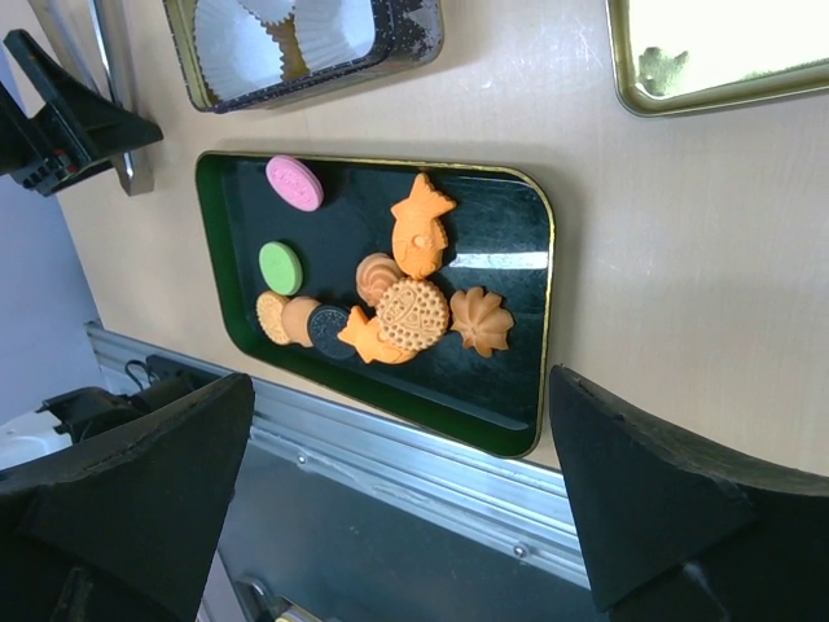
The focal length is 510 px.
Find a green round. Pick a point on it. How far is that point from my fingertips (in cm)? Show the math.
Where the fingertips would meet: at (399, 381), depth ≈ 14.9 cm
Green round: at (280, 266), depth ≈ 41.1 cm
Ahead = object depth - fingertip depth = 41.1 - 14.9 = 26.2 cm
Right of the fingertips ≈ -10.4 cm
Down from the fingertips ≈ -5.8 cm
Total distance = √(ahead² + right² + down²) = √(26.2² + (-10.4)² + (-5.8)²) = 28.8 cm
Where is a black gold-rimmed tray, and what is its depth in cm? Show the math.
Pixel: (476, 401)
Edge pixels: (362, 401), (378, 161)
Apparent size = √((378 - 362)² + (401 - 161)²) = 241 px
True size ≈ 17.7 cm
Depth = focal length · true size / apparent size = 510 · 17.7 / 241 = 37.5 cm
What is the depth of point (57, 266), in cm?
73.2
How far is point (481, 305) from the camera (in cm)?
30.8
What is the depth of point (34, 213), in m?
0.698
